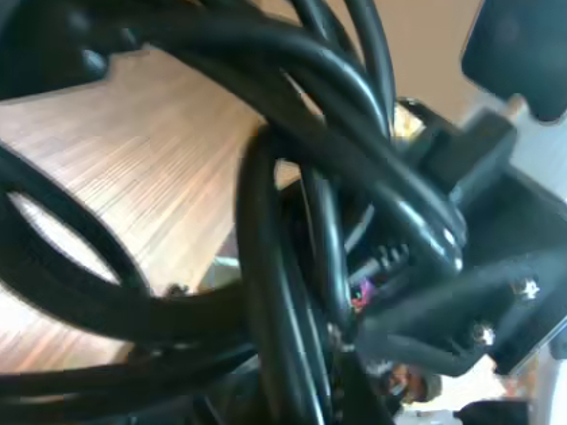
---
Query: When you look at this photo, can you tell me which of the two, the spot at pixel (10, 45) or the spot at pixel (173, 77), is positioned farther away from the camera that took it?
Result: the spot at pixel (173, 77)
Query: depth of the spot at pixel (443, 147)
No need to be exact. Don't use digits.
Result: one hundred thirty-one millimetres
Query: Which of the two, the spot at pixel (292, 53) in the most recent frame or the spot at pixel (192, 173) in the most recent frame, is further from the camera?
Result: the spot at pixel (192, 173) in the most recent frame
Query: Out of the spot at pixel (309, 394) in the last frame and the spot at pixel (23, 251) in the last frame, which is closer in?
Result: the spot at pixel (309, 394) in the last frame
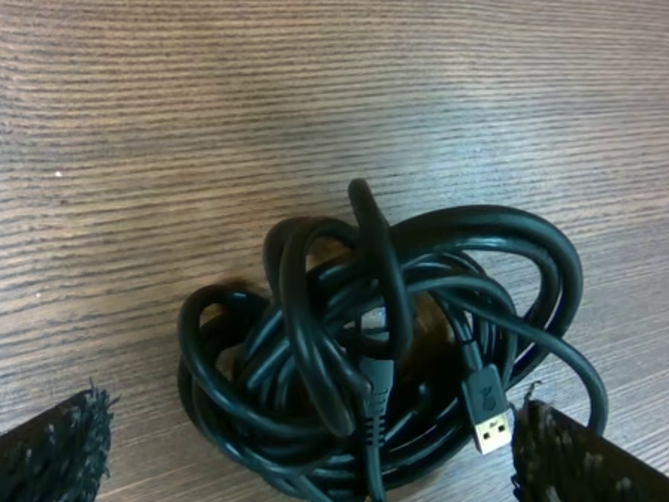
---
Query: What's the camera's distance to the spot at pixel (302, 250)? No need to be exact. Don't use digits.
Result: one hundred ten millimetres
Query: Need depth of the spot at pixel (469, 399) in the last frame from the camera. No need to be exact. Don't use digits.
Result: one hundred sixty millimetres
